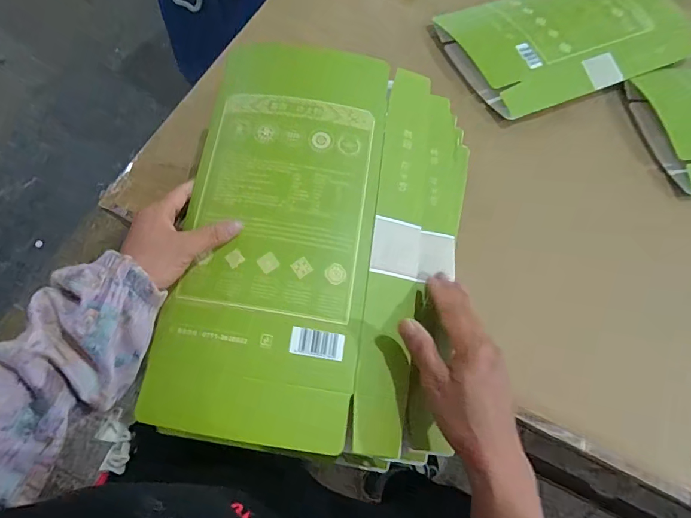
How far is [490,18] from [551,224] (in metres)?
0.346

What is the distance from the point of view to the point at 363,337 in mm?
342

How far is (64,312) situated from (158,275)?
6.7 centimetres

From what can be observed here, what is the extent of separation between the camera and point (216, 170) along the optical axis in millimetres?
368

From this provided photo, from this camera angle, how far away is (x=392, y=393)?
340 mm

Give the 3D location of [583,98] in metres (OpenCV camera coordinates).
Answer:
(0.356, -0.243, 0.633)

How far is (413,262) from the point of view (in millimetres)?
378

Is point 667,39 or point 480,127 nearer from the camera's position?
point 480,127

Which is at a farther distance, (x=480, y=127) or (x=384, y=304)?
(x=480, y=127)

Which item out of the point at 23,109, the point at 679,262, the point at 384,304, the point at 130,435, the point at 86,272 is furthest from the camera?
the point at 23,109

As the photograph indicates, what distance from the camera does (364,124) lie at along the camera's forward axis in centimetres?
39.7

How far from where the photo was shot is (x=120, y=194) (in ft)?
1.521

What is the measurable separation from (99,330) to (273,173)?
200 millimetres

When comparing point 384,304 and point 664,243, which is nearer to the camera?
point 384,304

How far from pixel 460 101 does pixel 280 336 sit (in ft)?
1.599

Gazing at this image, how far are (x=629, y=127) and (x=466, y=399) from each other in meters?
0.563

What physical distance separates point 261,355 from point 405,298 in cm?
13.7

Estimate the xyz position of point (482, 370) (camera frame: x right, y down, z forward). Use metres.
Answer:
(0.098, 0.082, 0.299)

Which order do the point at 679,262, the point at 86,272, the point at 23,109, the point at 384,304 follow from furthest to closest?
the point at 23,109
the point at 679,262
the point at 384,304
the point at 86,272

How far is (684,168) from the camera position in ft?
1.961

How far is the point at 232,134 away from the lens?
381mm

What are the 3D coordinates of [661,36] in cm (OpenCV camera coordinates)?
(50.4, -35.8, 68.5)

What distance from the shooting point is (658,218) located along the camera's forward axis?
58.5 centimetres
